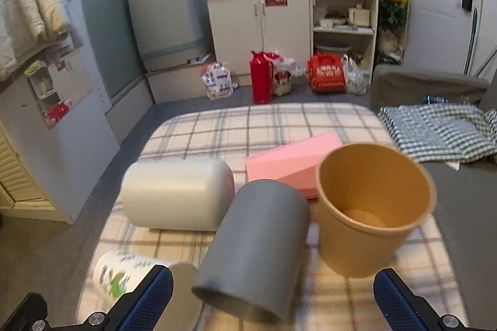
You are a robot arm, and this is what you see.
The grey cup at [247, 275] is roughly 7 cm across.
